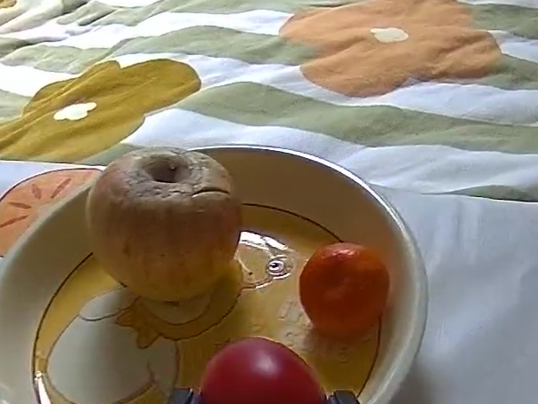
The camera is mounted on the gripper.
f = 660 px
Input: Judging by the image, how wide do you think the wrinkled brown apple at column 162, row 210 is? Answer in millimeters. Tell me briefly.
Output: 67 mm
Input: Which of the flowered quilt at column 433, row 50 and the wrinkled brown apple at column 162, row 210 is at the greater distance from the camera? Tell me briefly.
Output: The flowered quilt is more distant.
